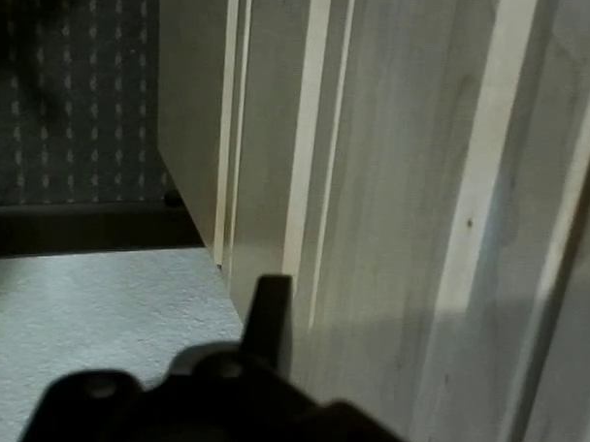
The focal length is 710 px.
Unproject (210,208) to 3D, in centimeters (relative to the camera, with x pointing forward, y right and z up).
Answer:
(52.5, -6.1, 0.9)

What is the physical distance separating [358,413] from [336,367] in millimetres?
217

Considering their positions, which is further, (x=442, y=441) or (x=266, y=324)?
(x=442, y=441)

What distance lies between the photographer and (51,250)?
81.3cm

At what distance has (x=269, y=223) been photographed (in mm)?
388

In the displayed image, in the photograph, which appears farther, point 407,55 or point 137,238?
point 137,238

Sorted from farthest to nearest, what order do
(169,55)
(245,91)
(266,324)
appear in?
(169,55), (245,91), (266,324)

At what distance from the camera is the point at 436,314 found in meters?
0.226

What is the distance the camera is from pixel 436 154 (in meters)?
0.220

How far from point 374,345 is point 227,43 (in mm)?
255

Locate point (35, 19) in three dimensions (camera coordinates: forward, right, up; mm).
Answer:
(740, -257, 201)

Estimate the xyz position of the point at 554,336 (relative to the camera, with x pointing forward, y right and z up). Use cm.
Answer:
(17.0, 6.4, -2.9)

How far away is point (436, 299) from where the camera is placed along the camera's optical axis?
0.738 ft

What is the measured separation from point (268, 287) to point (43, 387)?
0.503 m

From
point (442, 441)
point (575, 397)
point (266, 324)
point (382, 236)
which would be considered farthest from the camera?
point (382, 236)

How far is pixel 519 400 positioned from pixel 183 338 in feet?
1.717

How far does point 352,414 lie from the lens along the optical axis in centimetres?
9.6

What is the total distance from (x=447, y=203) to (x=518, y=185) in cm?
3.5

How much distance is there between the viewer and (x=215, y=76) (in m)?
0.489

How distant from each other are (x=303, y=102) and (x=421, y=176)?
0.116 metres

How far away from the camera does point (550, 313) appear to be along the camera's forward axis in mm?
171

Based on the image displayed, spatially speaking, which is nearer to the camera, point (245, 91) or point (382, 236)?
point (382, 236)

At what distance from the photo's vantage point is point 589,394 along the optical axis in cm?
15.9
